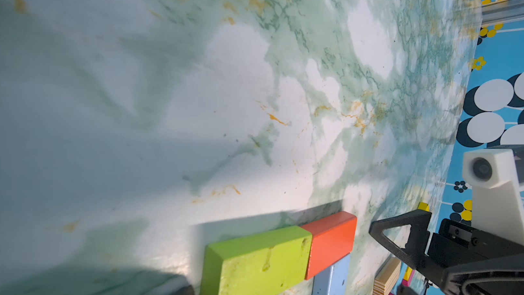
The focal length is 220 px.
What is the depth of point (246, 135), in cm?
10.3
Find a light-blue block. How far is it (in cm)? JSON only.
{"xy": [329, 281], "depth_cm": 16.5}
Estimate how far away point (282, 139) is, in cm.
12.0
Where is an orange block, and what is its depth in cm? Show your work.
Position in the image: (333, 230)
Edge pixels: (320, 219), (335, 262)
Size in the image = √((335 - 320)² + (262 - 219)²) = 46 px
True size ≈ 3.3 cm
Distance from the camera = focal length · true size / size in the image = 220 · 3.3 / 46 = 15.8 cm
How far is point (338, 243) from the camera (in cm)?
16.0
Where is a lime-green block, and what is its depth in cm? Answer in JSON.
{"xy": [253, 266], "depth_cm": 10.2}
